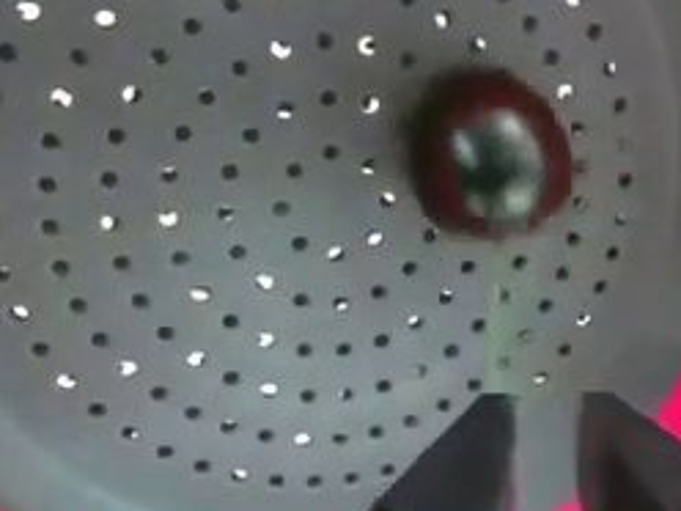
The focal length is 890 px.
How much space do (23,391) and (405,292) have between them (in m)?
0.06

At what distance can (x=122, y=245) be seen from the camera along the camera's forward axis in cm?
13.8

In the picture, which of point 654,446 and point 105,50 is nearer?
point 654,446

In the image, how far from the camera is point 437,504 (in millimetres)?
75

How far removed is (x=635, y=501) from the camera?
76 millimetres

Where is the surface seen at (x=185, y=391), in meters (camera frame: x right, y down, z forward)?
(-0.024, 0.022, 0.148)

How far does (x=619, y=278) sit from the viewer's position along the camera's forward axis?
0.15m

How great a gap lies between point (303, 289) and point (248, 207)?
1.6 cm

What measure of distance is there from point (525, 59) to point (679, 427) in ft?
0.22

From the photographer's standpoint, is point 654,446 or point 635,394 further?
point 635,394

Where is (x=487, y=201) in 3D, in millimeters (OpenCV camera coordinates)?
(23, -8, 138)

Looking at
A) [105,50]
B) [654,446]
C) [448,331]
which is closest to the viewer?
[654,446]

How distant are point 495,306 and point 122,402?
62 millimetres

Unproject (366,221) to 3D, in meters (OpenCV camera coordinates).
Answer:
(0.005, -0.005, 0.144)

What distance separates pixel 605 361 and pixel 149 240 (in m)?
0.08

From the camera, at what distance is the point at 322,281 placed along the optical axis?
14.6 cm

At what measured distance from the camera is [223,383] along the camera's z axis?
0.15 metres

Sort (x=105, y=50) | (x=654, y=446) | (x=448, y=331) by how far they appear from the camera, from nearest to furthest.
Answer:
1. (x=654, y=446)
2. (x=105, y=50)
3. (x=448, y=331)

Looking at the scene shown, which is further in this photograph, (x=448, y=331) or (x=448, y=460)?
(x=448, y=331)

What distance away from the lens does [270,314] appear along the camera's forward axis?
0.480 ft

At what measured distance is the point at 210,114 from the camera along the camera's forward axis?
0.13m

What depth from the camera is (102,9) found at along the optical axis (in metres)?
0.13

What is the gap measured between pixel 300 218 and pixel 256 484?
0.05 metres
